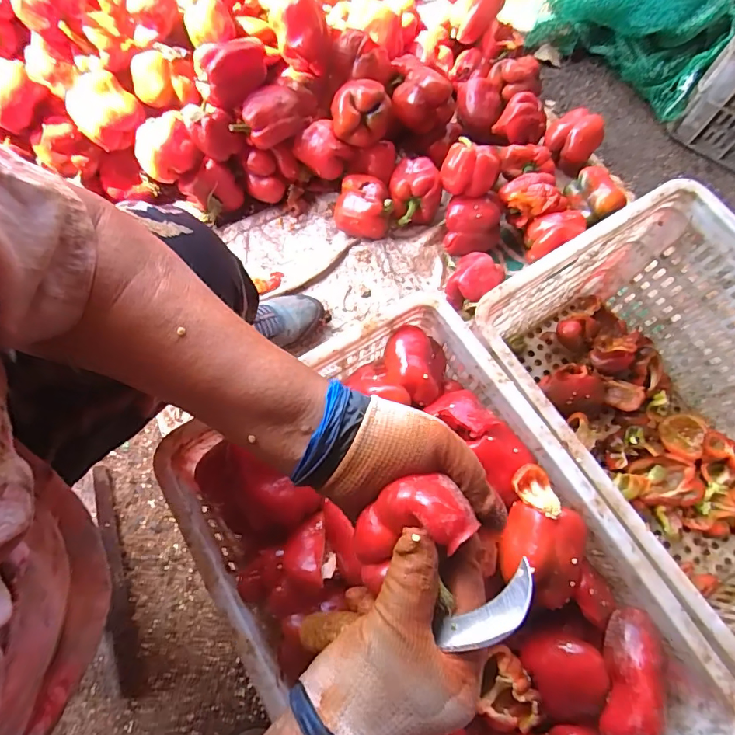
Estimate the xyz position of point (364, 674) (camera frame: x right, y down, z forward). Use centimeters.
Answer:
(-0.1, 15.8, 24.1)

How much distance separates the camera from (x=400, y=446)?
0.955 feet

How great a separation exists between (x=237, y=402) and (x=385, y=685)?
0.173 meters

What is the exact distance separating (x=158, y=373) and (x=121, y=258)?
0.229 feet

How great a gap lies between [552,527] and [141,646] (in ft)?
1.962

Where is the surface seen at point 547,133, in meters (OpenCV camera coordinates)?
(0.336, -0.437, 0.875)

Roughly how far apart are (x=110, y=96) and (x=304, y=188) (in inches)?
13.29

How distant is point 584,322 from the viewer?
0.767 m

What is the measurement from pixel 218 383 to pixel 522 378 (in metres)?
0.333

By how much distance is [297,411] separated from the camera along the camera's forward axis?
0.291 m

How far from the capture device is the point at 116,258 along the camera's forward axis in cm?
27.0

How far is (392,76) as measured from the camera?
861mm

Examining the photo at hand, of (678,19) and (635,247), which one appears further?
(678,19)

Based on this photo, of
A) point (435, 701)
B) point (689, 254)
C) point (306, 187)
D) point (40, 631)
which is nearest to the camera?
point (435, 701)

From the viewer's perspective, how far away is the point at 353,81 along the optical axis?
2.620 ft

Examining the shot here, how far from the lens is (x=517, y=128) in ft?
2.819

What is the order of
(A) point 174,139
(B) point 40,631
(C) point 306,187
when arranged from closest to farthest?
(B) point 40,631, (A) point 174,139, (C) point 306,187

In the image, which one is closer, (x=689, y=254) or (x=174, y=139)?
(x=689, y=254)

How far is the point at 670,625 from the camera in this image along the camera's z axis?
437 mm

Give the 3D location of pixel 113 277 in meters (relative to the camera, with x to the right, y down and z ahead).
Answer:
(-0.143, -0.051, 0.265)

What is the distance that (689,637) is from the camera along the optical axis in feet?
1.404

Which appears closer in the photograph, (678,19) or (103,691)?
(103,691)

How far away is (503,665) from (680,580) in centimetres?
18.7
